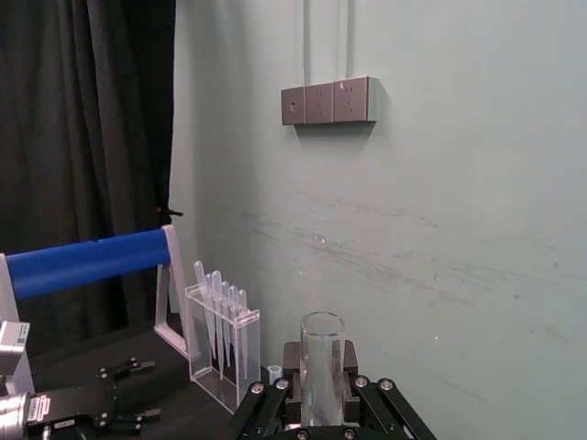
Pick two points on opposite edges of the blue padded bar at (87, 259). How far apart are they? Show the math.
Actual size ≈ 6.9 cm
Endpoints: (84, 242), (92, 280)
Apparent size = √((92 − 84)² + (280 − 242)²) = 39 px
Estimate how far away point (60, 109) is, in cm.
100.1
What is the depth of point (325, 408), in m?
0.144
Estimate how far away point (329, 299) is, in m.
0.936
